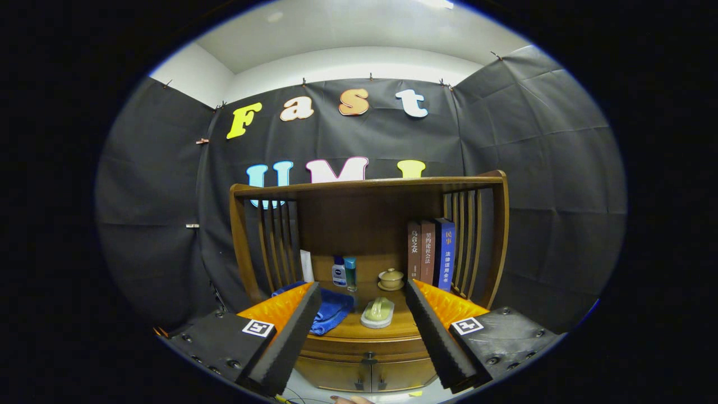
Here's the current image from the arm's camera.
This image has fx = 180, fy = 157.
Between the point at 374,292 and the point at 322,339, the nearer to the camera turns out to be the point at 322,339.
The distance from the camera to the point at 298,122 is 40 inches.
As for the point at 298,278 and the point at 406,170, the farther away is the point at 406,170.
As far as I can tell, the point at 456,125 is 40 inches from the camera.
